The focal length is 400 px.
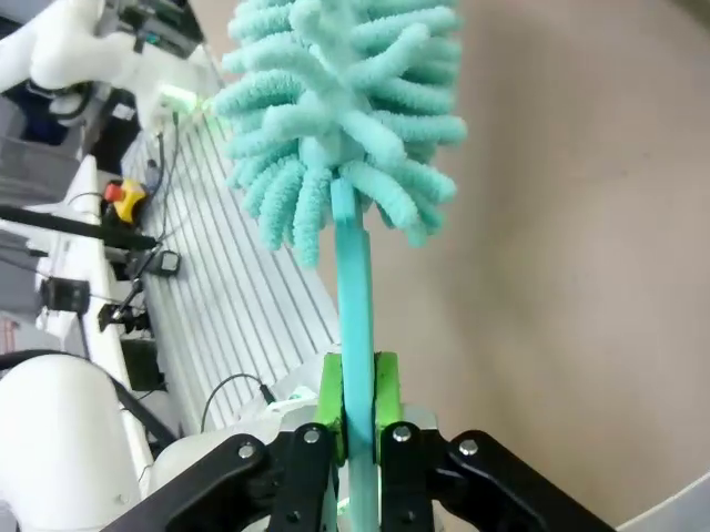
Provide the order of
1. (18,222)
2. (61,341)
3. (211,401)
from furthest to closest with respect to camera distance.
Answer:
(61,341) → (211,401) → (18,222)

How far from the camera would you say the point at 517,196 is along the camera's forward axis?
28.6 centimetres

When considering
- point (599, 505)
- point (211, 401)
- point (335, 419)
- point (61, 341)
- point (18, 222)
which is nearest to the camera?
point (335, 419)

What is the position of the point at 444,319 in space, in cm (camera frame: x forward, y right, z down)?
(30.7, 7.0, 3.6)

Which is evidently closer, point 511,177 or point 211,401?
point 511,177

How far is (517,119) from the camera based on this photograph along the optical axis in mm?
291

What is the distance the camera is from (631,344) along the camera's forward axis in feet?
0.75

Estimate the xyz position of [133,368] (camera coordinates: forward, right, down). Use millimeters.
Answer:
(703, -441, 189)

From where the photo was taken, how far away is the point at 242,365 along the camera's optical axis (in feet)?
2.02

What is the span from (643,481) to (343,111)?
302mm

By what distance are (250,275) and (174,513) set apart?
58.0cm

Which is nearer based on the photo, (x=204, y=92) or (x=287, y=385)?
(x=287, y=385)

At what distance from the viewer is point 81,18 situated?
20.69 inches

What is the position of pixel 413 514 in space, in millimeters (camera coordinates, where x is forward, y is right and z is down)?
(75, 13, 52)

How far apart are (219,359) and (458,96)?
549mm

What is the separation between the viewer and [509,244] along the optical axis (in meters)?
0.29

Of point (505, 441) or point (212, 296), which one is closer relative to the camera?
point (505, 441)

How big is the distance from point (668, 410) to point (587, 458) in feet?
0.22

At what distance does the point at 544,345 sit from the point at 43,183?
4.47 m

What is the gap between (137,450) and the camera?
23.88 inches

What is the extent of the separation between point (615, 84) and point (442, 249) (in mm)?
202

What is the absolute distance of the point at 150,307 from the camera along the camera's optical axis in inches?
30.67

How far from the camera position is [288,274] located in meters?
0.59
